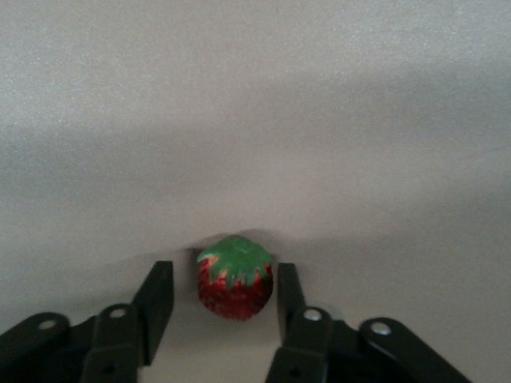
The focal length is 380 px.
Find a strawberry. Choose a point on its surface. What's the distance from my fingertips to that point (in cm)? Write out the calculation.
Where the fingertips would meet: at (224, 296), depth ≈ 16.4 cm
Strawberry: at (235, 281), depth ≈ 14.4 cm
Forward = object depth − fingertip depth = 14.4 − 16.4 = -2.0 cm
Right of the fingertips ≈ 0.6 cm
Down from the fingertips ≈ -1.4 cm
Distance = √(forward² + right² + down²) = √((-2.0)² + 0.6² + (-1.4)²) = 2.5 cm
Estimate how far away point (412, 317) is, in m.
0.172
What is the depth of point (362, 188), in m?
0.162
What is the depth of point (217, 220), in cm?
16.4
